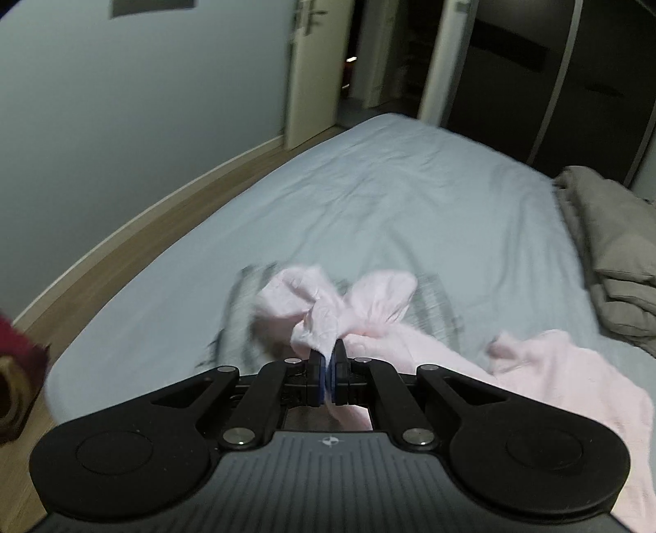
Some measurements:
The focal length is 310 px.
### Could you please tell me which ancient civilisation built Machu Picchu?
The Inca

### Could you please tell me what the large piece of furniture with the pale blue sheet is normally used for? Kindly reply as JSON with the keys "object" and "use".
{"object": "bed", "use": "sleeping and resting"}

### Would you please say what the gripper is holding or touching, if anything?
The gripper is holding a piece of pale pink fabric.

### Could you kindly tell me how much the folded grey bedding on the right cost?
I can't tell from the photo how much the folded grey bedding cost.

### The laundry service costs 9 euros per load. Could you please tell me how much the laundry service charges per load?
9 euros

### How much more distant from the viewpoint is the white door located at column 312, row 70 than point column 245, row 258?
122 centimetres.

